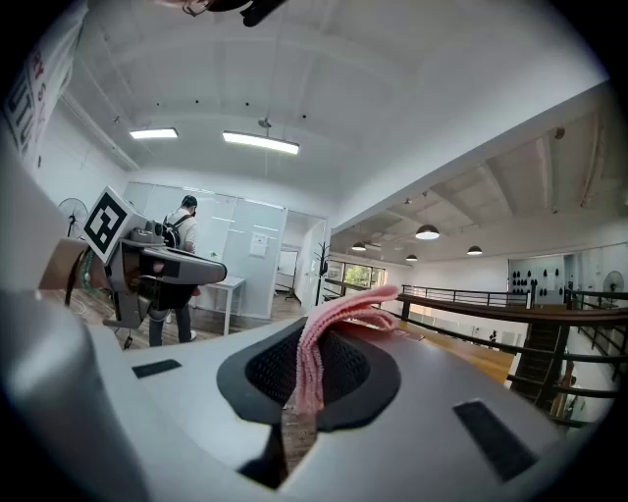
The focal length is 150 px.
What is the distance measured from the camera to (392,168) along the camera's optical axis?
1579 mm

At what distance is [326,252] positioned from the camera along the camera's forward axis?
3002 millimetres

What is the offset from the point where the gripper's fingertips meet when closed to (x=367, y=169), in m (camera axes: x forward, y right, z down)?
(2.066, 0.858, -1.302)

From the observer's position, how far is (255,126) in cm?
208.5

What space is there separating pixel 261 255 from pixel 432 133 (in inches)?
121.83

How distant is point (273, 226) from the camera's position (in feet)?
9.575

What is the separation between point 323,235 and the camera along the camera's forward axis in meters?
3.135

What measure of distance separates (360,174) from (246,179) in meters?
2.231

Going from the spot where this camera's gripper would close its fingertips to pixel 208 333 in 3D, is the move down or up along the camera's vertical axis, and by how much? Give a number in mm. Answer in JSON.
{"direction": "down", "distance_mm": 1178}

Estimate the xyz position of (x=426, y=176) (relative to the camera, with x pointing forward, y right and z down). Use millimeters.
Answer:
(1129, 1047, -652)

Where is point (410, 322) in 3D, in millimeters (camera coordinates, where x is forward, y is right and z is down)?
(1057, 816, 646)

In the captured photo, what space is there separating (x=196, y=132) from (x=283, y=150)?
6.801ft

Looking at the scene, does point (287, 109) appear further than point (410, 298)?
Yes

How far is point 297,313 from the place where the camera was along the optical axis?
3306mm

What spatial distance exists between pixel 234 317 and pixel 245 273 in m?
0.869

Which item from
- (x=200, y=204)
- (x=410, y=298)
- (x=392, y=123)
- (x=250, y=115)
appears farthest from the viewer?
(x=200, y=204)

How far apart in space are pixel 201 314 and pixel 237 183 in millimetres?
2604

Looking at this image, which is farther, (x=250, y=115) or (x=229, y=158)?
(x=229, y=158)

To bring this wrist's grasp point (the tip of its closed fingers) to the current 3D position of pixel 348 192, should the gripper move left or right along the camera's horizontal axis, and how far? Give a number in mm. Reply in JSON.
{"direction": "right", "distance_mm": 673}

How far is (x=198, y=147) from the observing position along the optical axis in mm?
2425

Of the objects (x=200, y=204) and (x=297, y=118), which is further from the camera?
(x=200, y=204)

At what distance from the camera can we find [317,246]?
332.2cm

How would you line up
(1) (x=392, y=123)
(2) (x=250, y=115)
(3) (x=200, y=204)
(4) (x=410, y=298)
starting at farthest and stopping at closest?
(3) (x=200, y=204) → (2) (x=250, y=115) → (1) (x=392, y=123) → (4) (x=410, y=298)

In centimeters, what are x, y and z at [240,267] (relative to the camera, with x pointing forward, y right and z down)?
(266.2, -141.3, 40.0)

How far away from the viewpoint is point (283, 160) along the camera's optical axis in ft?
9.457

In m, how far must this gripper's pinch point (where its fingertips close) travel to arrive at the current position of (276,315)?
3.306

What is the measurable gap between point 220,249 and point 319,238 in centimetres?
206.3
